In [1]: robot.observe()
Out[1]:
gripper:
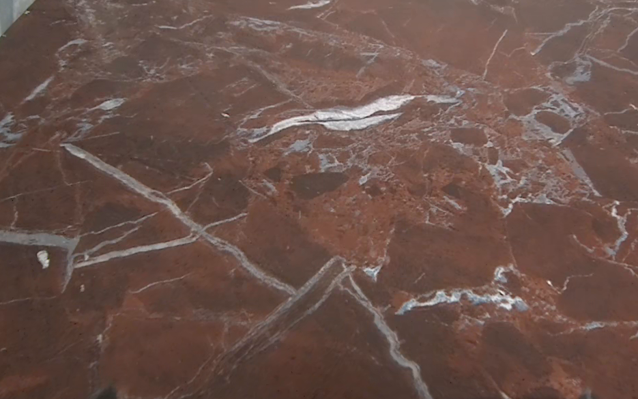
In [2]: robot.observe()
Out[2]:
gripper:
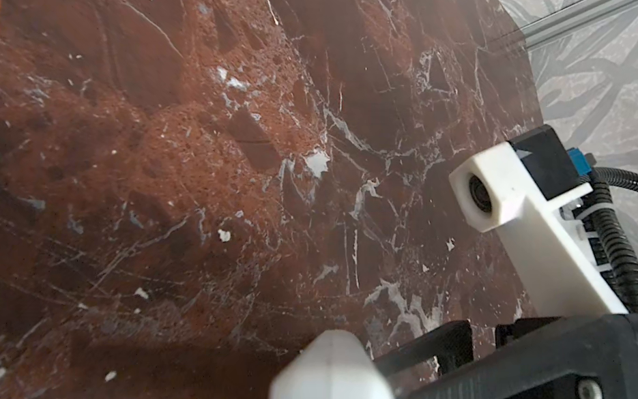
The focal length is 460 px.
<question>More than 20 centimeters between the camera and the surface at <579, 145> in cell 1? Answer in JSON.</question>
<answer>{"estimate": true}</answer>
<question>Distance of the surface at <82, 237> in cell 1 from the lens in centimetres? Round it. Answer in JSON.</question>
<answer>{"estimate_cm": 21}</answer>
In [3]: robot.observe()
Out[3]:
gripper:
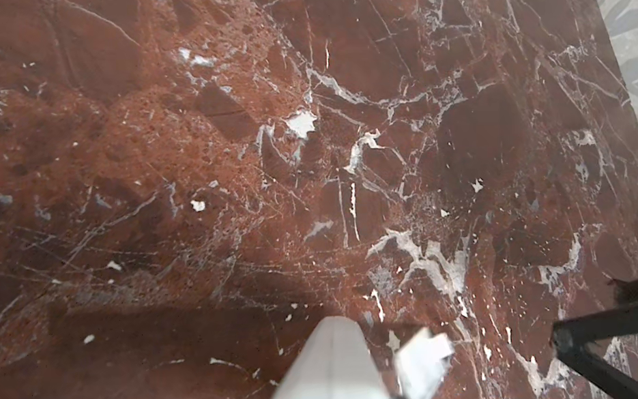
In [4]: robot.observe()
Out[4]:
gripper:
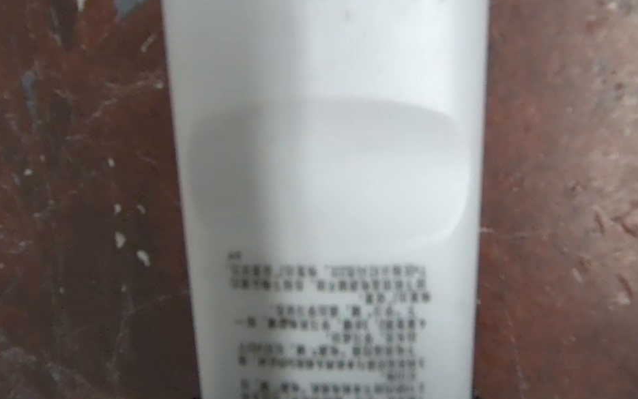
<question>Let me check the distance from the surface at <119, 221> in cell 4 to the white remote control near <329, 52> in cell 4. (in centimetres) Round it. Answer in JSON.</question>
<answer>{"estimate_cm": 6}</answer>
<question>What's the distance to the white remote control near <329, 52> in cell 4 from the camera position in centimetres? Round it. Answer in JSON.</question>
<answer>{"estimate_cm": 6}</answer>
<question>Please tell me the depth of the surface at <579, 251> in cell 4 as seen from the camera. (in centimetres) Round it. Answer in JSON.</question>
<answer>{"estimate_cm": 8}</answer>
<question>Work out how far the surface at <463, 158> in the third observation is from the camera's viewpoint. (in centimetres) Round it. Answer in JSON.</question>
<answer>{"estimate_cm": 34}</answer>
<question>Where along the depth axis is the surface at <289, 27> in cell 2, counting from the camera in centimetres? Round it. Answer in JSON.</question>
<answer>{"estimate_cm": 27}</answer>
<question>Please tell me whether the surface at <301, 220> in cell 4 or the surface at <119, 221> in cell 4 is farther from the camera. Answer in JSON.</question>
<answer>{"estimate": "surface at <119, 221> in cell 4"}</answer>
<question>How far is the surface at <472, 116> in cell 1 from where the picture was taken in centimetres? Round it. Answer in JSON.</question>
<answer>{"estimate_cm": 26}</answer>
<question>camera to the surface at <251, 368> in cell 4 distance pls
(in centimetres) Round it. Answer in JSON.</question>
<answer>{"estimate_cm": 8}</answer>
